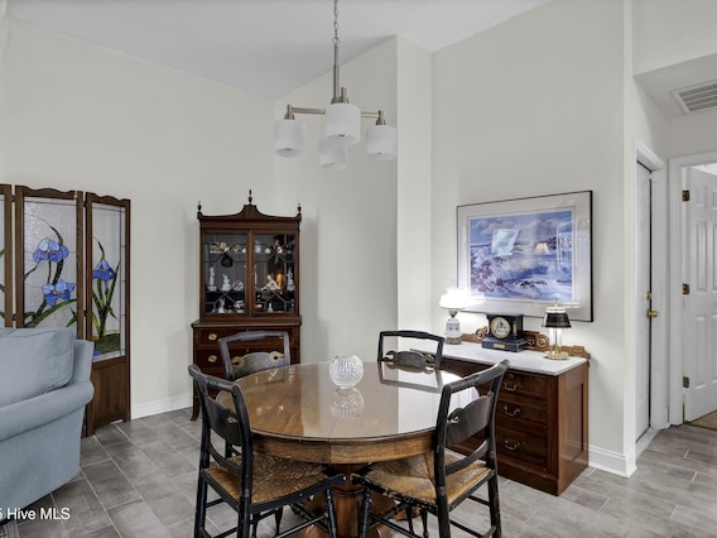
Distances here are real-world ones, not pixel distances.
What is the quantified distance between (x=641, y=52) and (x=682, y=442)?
9.37 feet

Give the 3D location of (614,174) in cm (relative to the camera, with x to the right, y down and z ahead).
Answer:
(165, -61, 287)

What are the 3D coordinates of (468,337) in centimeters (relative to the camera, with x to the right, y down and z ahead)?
(88, 55, 355)

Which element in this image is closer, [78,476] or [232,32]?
[78,476]

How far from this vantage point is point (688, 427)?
3.70m

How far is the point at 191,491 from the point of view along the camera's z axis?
2690 millimetres

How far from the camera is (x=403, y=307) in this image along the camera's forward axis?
11.9 feet

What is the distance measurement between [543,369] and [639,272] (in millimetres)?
1446

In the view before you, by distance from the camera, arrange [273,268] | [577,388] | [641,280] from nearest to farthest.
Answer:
[577,388] < [641,280] < [273,268]

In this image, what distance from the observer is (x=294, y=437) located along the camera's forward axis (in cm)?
156

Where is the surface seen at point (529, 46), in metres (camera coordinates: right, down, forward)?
(1.26, -1.64, 3.27)

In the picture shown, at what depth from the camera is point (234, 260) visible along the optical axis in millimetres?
4300

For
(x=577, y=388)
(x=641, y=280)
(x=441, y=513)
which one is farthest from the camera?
(x=641, y=280)

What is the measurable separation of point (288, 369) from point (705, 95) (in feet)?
11.7

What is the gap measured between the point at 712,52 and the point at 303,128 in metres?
2.56

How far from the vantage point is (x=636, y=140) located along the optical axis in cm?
301

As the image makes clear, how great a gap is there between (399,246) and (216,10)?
7.39 ft

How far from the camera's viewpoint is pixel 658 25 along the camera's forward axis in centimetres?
291

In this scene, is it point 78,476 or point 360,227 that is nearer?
point 78,476

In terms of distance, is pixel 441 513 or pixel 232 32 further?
pixel 232 32

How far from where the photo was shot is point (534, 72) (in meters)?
3.24

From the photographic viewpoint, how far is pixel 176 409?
14.0 ft

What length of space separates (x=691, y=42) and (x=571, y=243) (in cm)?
143
